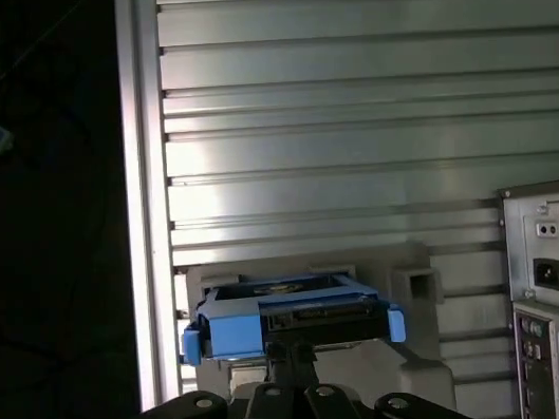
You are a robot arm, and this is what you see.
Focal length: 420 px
| camera range gap point column 205, row 154 over the disk at column 286, row 323 | 6.0 inches |
| relative depth point column 149, row 370 wrt point column 282, row 413 | 10.2 inches |
| point column 23, row 360 distance from viewpoint | 43.7 inches |
| 3D distance between point column 205, row 154 and the disk at column 286, row 323 | 7.9 inches |
| point column 265, row 196 depth (from camera) | 14.7 inches |
| distance camera to point column 254, row 320 | 8.4 inches |
| point column 265, row 196 to point column 282, row 413 straight line | 11.1 inches |
